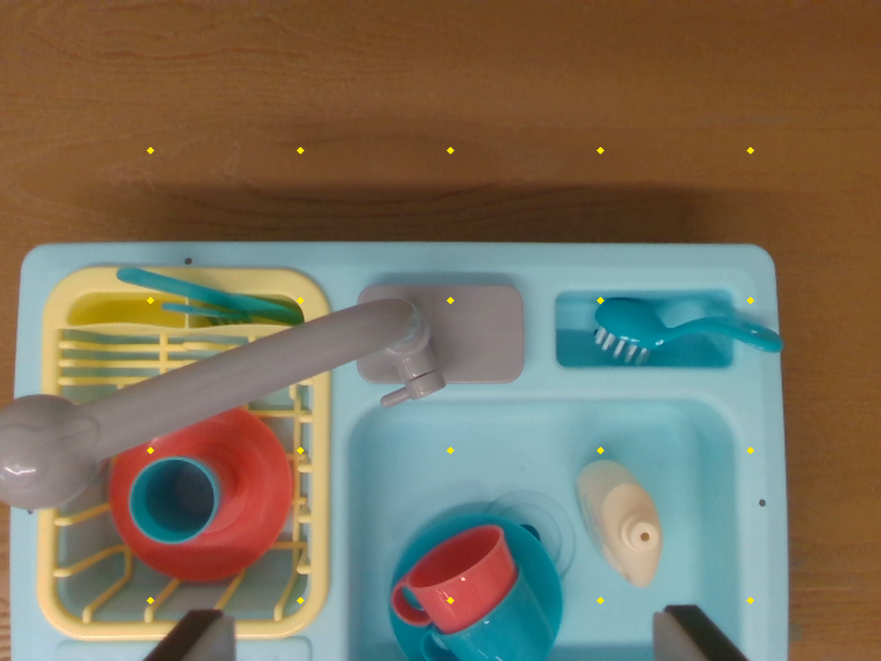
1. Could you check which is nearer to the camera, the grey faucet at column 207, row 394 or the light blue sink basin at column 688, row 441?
grey faucet
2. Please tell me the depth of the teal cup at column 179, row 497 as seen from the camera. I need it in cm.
45.0
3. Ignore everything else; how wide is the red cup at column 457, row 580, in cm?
5.6
